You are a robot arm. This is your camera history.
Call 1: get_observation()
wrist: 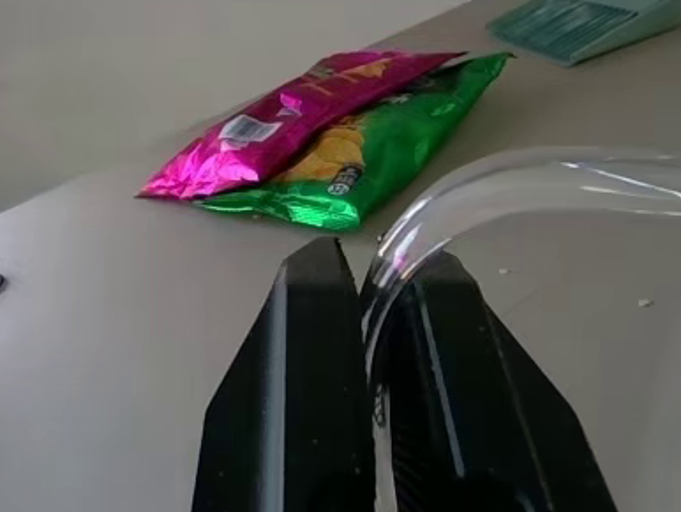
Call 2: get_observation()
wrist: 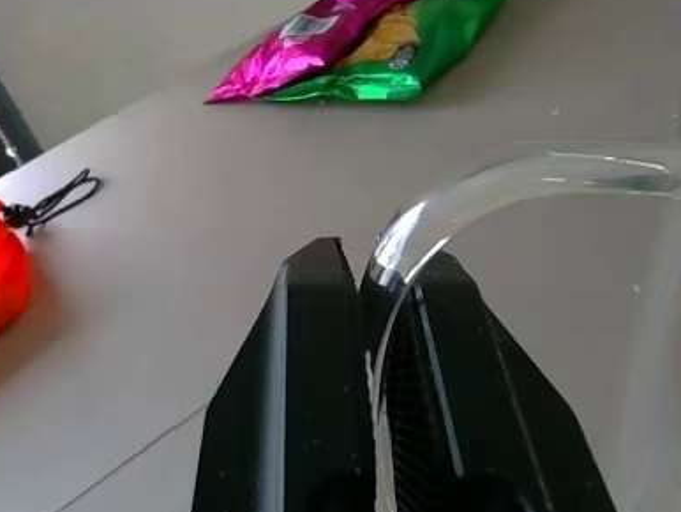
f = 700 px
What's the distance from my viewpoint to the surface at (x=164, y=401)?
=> ~29 cm.
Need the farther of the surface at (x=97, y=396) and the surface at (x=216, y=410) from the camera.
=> The surface at (x=97, y=396).
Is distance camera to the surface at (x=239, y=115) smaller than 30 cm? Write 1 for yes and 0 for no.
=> 0
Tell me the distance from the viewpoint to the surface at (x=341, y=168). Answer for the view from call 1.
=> ~40 cm.
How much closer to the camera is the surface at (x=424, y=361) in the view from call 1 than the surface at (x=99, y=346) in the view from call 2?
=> 26 cm.
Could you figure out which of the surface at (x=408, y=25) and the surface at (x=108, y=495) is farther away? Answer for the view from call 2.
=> The surface at (x=408, y=25).
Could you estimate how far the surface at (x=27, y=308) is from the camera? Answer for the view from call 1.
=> ~41 cm.
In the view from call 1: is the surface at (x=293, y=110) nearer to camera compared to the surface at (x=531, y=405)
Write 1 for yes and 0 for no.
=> 0
